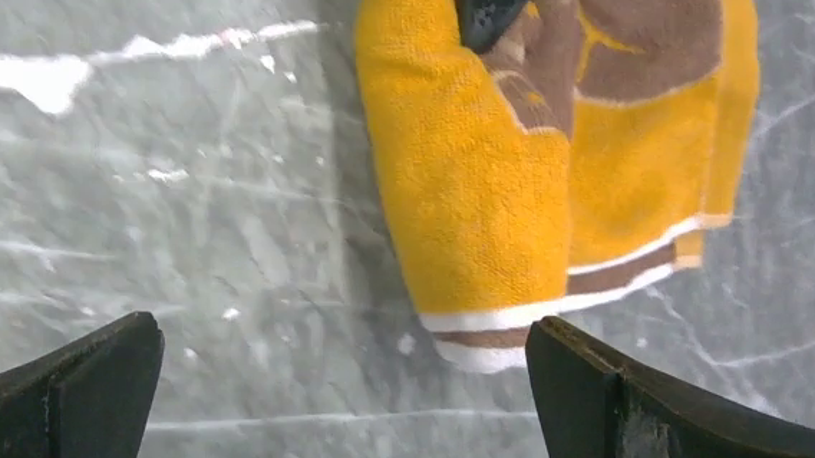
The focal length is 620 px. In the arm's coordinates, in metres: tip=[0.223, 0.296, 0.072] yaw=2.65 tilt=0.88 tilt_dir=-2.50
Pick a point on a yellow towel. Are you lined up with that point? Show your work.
Yellow towel: pixel (560, 141)
Spot straight below the gripper: (262, 293)
Error right in the picture ≈ 0.081 m
Error up in the picture ≈ 0.049 m
Picture right, in the arm's axes = (cos(yaw), sin(yaw)) = (cos(2.65), sin(2.65)) = (-0.882, 0.472)
Picture up, in the arm's axes = (-sin(yaw), cos(yaw)) = (-0.472, -0.882)
Move = error right * picture right + error up * picture up = 0.081 * (-0.882, 0.472) + 0.049 * (-0.472, -0.882) = (-0.095, -0.005) m
Target = tip + move = (0.223, 0.296) + (-0.095, -0.005) = (0.128, 0.291) m
Length of the move = sqrt((-0.095)^2 + (-0.005)^2) = 0.095 m
Lined up (within 0.02 m)? 0.095 >= 0.02, so no
